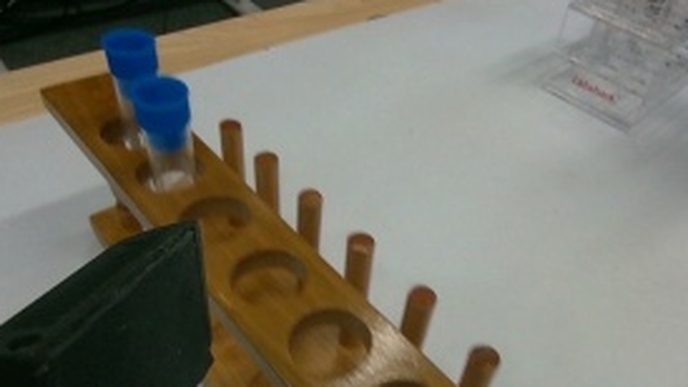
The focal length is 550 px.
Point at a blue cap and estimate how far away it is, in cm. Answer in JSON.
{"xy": [129, 49], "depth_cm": 18.0}
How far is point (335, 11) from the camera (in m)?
0.543
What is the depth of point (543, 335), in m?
0.268
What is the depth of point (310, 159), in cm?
34.1
